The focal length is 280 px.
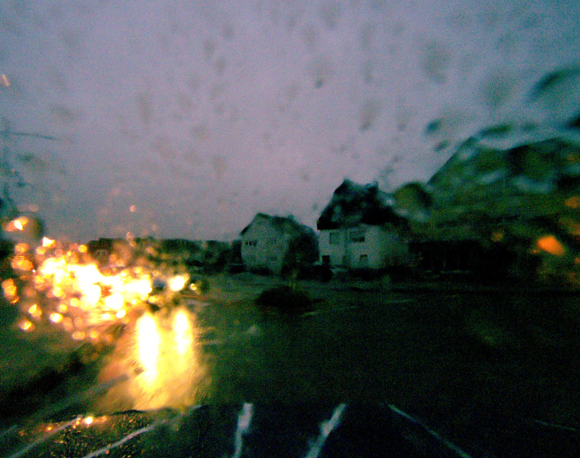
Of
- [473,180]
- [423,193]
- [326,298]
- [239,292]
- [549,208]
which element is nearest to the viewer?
[326,298]

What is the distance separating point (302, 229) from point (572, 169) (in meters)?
31.3

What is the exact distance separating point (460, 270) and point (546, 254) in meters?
5.67

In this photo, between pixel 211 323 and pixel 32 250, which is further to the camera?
pixel 32 250

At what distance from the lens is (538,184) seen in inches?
1015

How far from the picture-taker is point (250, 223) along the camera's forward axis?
4853cm

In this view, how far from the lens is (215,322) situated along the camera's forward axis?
7535 millimetres

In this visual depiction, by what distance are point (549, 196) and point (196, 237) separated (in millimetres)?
32152

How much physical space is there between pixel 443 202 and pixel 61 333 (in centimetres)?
3190

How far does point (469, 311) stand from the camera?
343 inches

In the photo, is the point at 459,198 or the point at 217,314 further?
the point at 459,198

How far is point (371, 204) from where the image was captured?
1440 inches

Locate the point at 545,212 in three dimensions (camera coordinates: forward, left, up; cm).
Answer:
(2529, -1935, 97)

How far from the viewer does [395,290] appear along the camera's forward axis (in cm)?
1346

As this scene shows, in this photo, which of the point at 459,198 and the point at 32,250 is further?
the point at 32,250

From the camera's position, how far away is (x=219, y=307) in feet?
33.1

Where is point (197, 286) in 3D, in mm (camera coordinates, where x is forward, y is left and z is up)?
(14102, 5019, -3036)

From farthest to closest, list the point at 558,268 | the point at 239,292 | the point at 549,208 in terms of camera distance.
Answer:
the point at 549,208 > the point at 558,268 > the point at 239,292

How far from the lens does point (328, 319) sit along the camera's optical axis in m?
7.63

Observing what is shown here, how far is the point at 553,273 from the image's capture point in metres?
24.5

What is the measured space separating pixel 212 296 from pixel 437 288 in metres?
10.7

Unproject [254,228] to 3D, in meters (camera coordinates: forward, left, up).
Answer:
(49.27, 6.69, 0.05)

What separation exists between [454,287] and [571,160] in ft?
65.8
